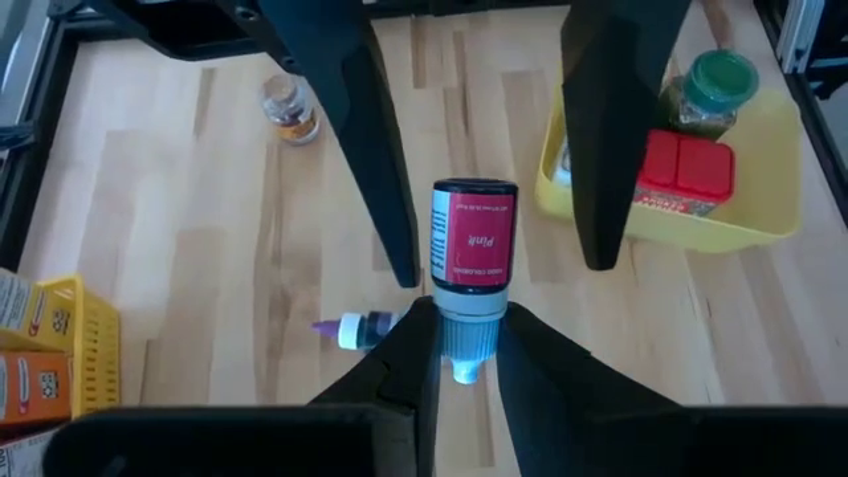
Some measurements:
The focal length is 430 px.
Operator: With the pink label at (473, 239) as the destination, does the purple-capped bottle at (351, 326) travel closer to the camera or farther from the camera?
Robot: closer
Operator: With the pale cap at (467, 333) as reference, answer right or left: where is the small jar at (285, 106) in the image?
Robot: left
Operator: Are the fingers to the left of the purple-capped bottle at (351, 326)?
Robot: no
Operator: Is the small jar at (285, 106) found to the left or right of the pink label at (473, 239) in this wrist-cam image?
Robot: left
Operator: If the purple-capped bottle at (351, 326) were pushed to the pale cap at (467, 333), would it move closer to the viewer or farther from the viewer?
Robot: closer
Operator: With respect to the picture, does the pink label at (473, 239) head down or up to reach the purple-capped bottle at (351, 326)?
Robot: down
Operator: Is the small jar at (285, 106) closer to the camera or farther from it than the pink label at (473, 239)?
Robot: farther
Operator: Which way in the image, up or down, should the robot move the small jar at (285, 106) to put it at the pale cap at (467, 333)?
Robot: down
